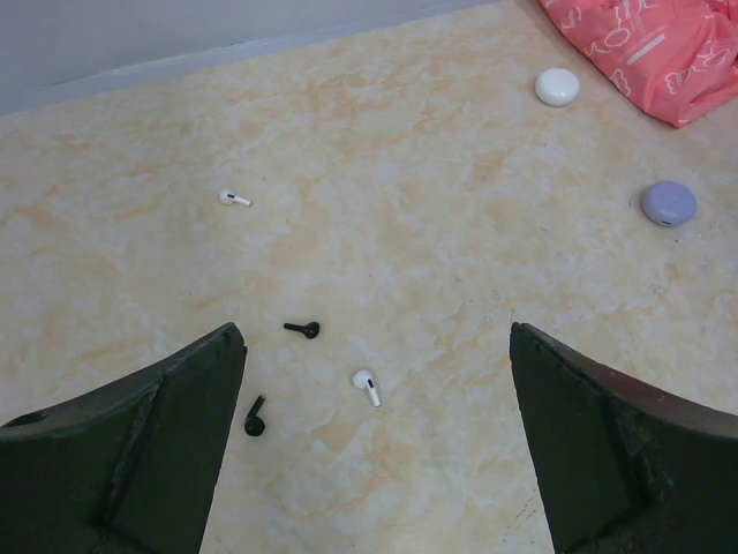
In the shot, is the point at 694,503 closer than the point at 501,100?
Yes

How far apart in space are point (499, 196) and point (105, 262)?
1.305 ft

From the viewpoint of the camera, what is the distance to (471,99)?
1.719ft

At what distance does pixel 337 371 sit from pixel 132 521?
30.8cm

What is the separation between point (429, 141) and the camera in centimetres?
49.7

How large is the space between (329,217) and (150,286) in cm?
18.2

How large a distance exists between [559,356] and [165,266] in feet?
1.328

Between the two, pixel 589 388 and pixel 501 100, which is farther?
pixel 501 100

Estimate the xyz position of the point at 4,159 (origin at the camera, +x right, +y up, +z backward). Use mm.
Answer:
(-405, 129, -487)

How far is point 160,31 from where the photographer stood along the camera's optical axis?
519 millimetres

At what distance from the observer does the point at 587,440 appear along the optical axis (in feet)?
0.308

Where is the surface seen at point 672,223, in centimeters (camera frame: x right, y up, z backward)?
(29.4, 5.4, -44.0)

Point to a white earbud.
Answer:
(234,199)

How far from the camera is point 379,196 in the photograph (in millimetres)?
465

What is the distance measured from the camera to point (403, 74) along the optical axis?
542mm

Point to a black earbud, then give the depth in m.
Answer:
(303, 329), 0.395 m

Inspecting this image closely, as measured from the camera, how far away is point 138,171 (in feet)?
1.574

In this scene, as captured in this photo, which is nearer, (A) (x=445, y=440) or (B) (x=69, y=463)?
(B) (x=69, y=463)

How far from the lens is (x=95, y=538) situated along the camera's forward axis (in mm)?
74
